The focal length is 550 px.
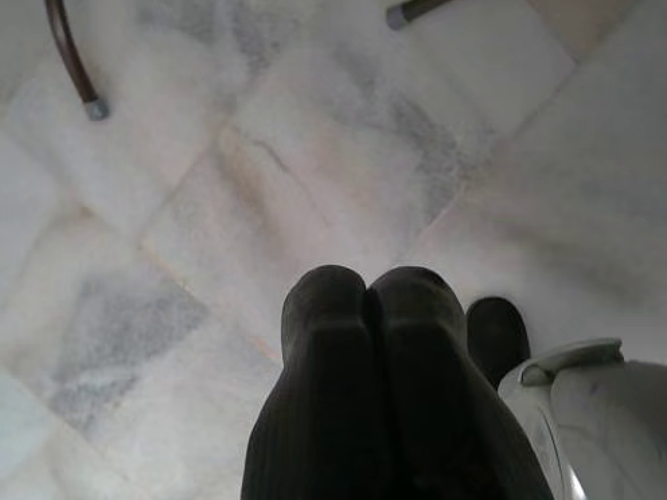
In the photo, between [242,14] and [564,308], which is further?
[242,14]

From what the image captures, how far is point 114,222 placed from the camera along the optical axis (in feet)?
2.269

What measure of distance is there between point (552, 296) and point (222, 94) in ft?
1.477

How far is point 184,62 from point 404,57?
268 millimetres

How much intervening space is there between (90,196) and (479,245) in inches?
19.05

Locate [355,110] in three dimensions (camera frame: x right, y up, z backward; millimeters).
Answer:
(25, 162, -645)

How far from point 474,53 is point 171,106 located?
36.6 cm

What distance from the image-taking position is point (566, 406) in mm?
239

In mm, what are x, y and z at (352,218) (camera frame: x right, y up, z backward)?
(22, 36, -641)

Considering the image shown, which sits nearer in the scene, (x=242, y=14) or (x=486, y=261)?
(x=486, y=261)

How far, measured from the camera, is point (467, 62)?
2.055 ft

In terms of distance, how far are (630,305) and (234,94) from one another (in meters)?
0.510

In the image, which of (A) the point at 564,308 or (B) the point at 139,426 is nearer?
(A) the point at 564,308

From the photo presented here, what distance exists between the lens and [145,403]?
67.8 centimetres

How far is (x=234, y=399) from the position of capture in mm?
658

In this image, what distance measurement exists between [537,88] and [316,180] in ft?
0.872

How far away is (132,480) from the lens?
67.9 centimetres

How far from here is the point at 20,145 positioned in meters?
0.719

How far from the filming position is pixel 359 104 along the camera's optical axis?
2.115ft

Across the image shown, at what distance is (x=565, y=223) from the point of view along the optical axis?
1.975ft

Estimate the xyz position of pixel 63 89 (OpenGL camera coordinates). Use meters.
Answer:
(-0.349, 0.207, -0.709)
